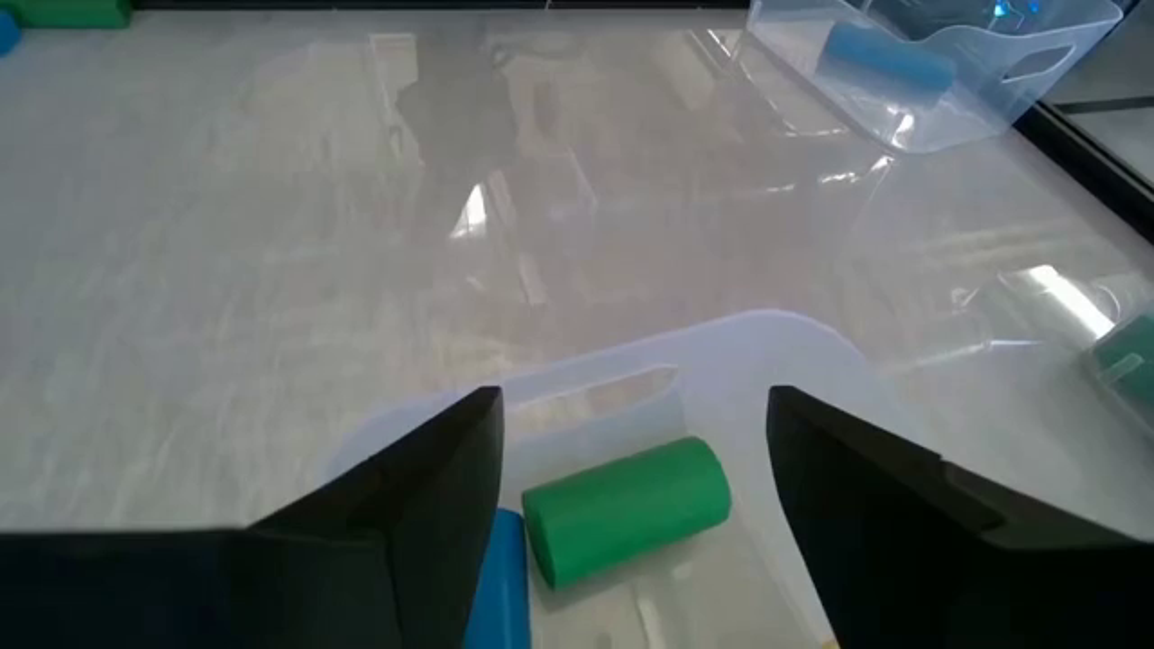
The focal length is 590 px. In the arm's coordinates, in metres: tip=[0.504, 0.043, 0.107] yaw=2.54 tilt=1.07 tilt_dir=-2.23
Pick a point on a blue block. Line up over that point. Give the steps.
Blue block: at (498, 619)
Going straight down, the gripper lands at: (586, 566)
Gap right in the image ≈ -0.024 m
Gap up in the image ≈ -0.016 m
Image right, in the arm's axes = (cos(yaw), sin(yaw)) = (cos(2.54), sin(2.54)) = (-0.824, 0.566)
Image up, in the arm's axes = (-sin(yaw), cos(yaw)) = (-0.566, -0.824)
Move = gap right × image right + gap up × image up = -0.024 × (-0.824, 0.566) + (-0.016) × (-0.566, -0.824) = (0.029, 0.000) m
Target = tip + move = (0.504, 0.043) + (0.029, 0.000) = (0.533, 0.043) m
Length of the move = √(0.029² + 0.000²) = 0.029 m
Lined up before moving (within 0.02 m)? 0.029 ≥ 0.02, so no
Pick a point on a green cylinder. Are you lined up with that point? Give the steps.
Green cylinder: at (610, 512)
Going straight down, the gripper lands at: (586, 566)
Gap right in the image ≈ 0.007 m
Gap up in the image ≈ 0.013 m
Image right, in the arm's axes = (cos(yaw), sin(yaw)) = (cos(2.54), sin(2.54)) = (-0.824, 0.566)
Image up, in the arm's axes = (-sin(yaw), cos(yaw)) = (-0.566, -0.824)
Move = gap right × image right + gap up × image up = 0.007 × (-0.824, 0.566) + 0.013 × (-0.566, -0.824) = (-0.013, -0.007) m
Target = tip + move = (0.504, 0.043) + (-0.013, -0.007) = (0.491, 0.036) m
Length of the move = √((-0.013)² + (-0.007)²) = 0.015 m
Lined up (within 0.02 m)? 0.015 < 0.02, so yes
